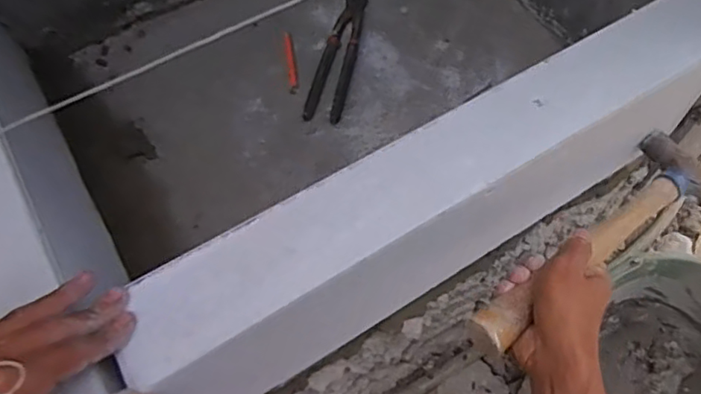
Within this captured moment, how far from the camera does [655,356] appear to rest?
27.25 inches

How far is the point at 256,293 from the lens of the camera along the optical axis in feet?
1.407

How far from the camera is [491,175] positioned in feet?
1.464

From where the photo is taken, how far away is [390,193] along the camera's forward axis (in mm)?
447

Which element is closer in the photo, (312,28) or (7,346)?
(7,346)

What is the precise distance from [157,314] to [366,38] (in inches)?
19.71

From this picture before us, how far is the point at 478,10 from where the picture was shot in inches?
31.98

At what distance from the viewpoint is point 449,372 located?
2.578ft

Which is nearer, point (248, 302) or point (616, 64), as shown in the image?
point (248, 302)

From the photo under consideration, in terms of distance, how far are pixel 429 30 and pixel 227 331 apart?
1.784ft

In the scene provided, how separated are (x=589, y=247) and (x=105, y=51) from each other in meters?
0.683

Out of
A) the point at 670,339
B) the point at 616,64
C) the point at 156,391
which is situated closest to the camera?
the point at 156,391

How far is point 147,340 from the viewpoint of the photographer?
422 mm

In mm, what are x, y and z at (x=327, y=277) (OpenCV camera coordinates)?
(-15, 60, 431)

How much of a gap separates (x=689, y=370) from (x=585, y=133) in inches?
17.03

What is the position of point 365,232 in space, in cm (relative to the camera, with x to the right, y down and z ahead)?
(1.3, 2.7, 43.8)

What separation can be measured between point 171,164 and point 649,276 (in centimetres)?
61.5

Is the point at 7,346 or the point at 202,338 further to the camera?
the point at 202,338

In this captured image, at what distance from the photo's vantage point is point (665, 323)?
2.347 feet

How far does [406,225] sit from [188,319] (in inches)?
6.67

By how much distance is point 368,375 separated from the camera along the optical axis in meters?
0.751

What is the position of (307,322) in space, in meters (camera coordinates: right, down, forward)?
(-0.033, 0.104, 0.480)

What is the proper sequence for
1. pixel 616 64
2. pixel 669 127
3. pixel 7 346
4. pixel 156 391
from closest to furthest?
pixel 7 346, pixel 156 391, pixel 616 64, pixel 669 127
